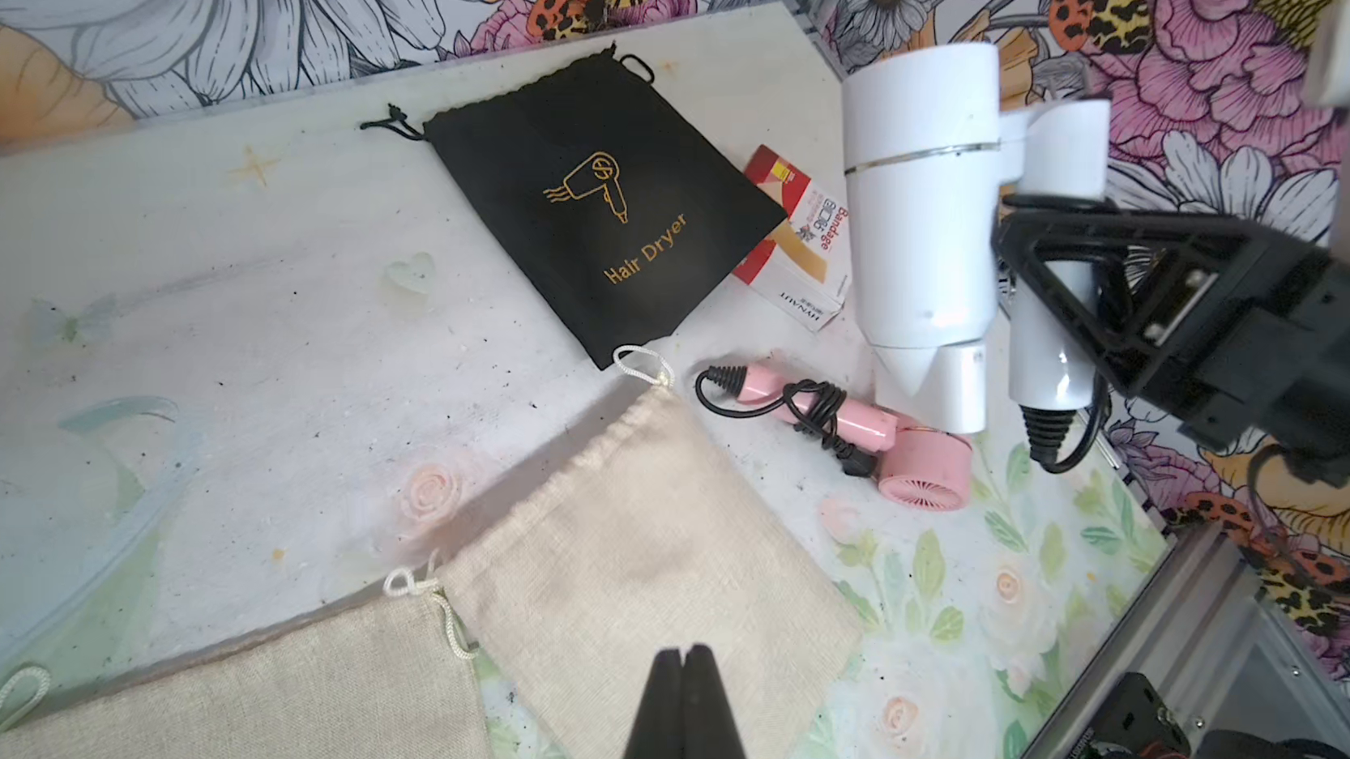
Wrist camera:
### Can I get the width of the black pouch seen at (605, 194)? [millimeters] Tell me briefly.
About 199 mm, judging by the image.

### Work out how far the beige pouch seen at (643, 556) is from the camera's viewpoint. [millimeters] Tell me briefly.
Somewhere near 390 mm.

